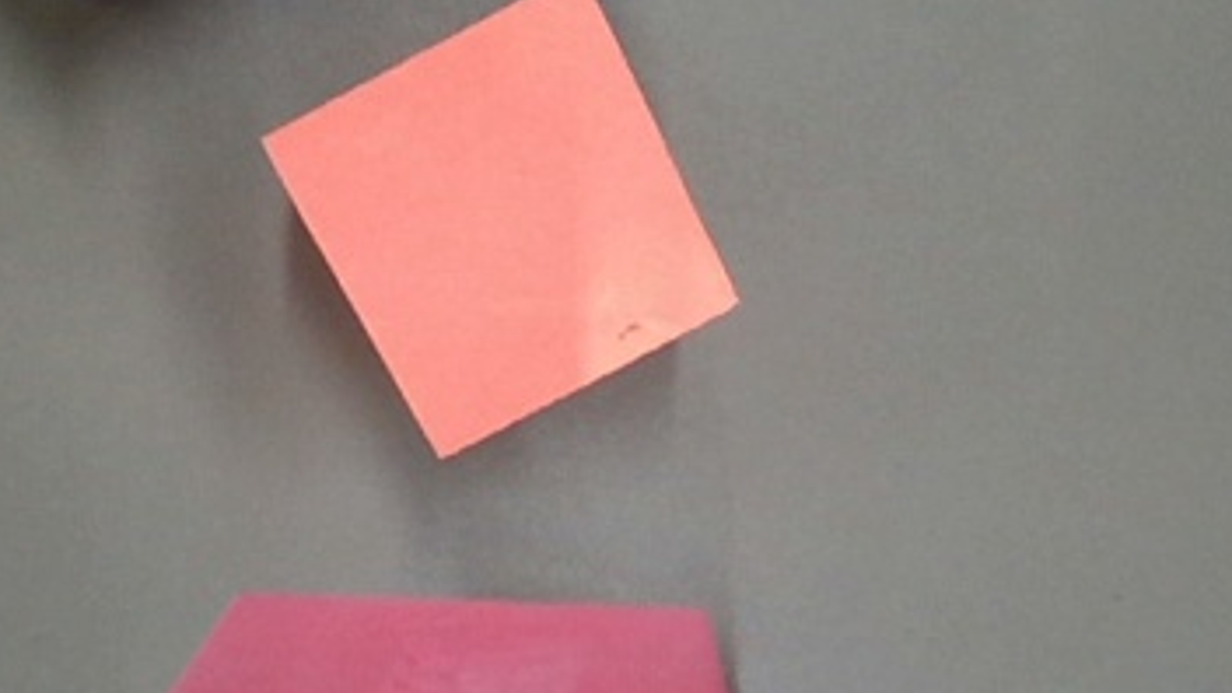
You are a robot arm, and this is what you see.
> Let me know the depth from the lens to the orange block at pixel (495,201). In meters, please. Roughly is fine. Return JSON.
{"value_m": 0.23}
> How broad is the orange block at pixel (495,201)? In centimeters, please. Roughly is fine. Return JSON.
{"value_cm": 6}
